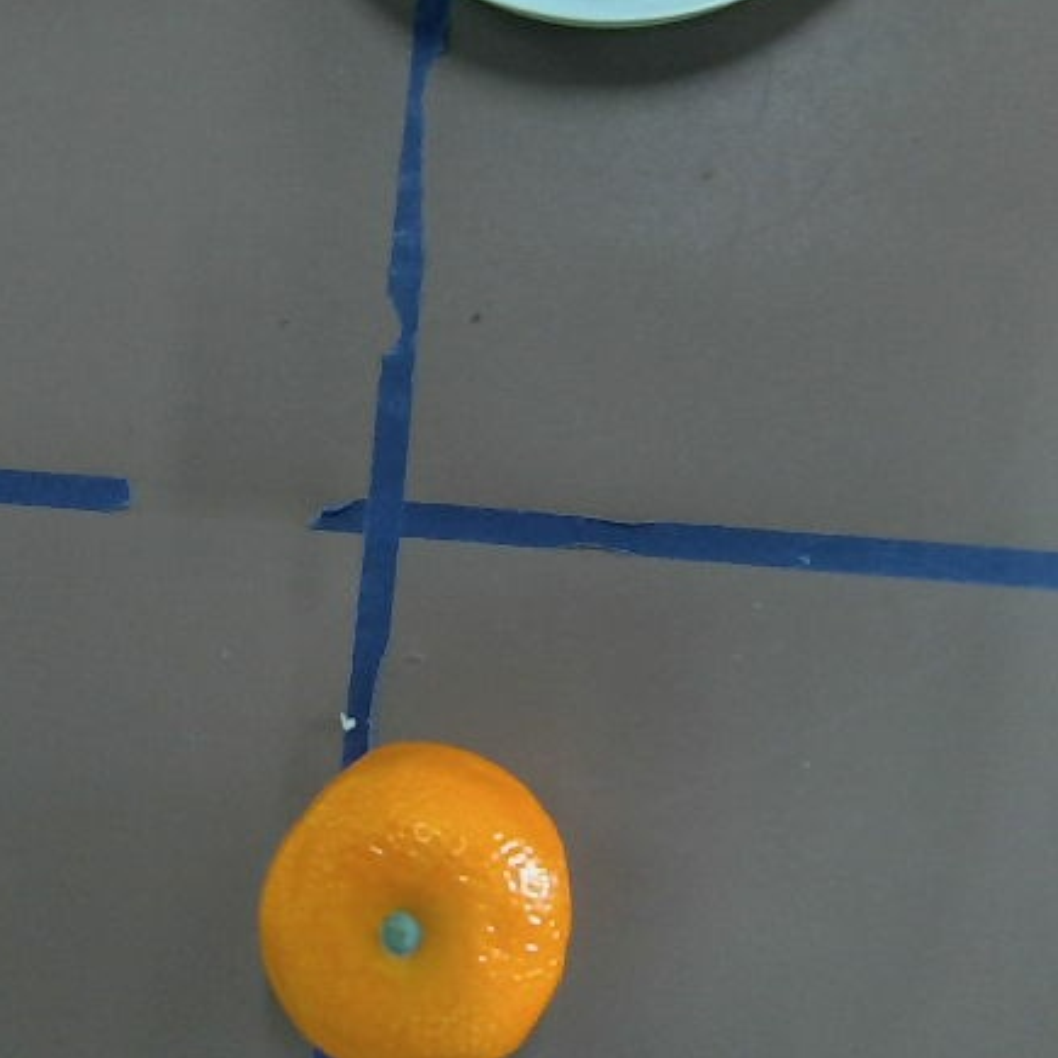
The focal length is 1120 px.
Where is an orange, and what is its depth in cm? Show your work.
Pixel: (417, 891)
Endpoints: (261, 902), (570, 902)
Size in pixels = 570 - 261 = 309 px
True size: about 7.0 cm
Depth = focal length * true size / size in pixels = 1120 * 7.0 / 309 = 25.4 cm
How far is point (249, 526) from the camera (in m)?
0.311
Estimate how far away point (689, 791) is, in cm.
29.5
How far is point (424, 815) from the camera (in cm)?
25.1
